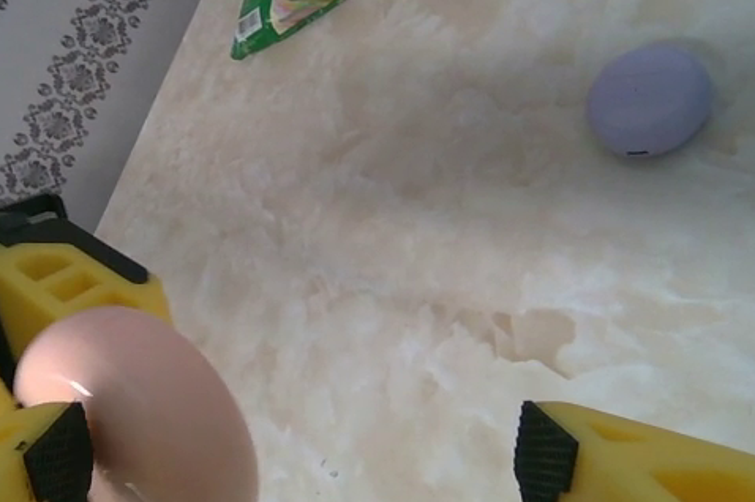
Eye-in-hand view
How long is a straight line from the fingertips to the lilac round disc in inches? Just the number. 9.0
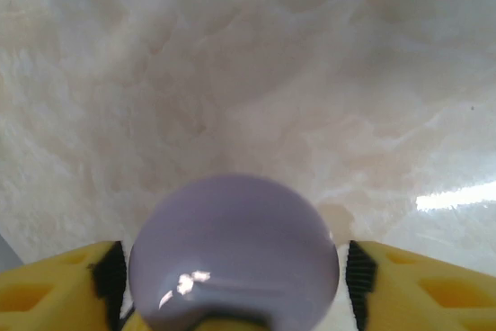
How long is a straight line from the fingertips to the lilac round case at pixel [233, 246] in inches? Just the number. 0.7
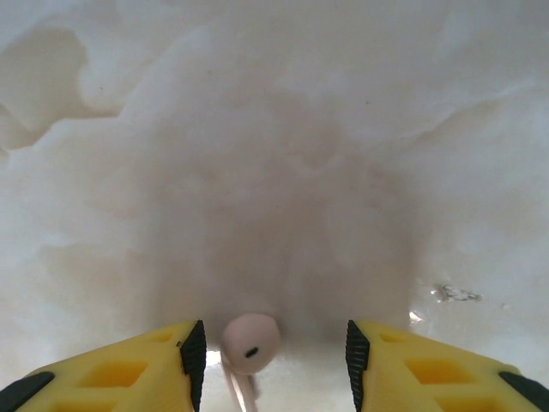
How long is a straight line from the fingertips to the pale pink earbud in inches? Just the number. 0.3
